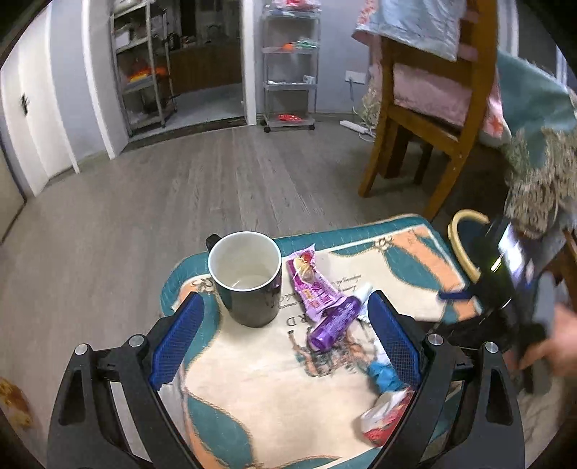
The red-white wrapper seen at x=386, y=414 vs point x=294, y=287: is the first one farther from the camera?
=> No
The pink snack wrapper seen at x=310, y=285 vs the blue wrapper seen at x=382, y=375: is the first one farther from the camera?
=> Yes
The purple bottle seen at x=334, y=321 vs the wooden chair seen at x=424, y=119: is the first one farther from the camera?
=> No
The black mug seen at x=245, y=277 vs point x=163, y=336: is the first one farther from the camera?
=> Yes
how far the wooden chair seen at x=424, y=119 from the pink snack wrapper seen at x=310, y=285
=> About 569 millimetres.
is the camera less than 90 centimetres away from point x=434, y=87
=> Yes
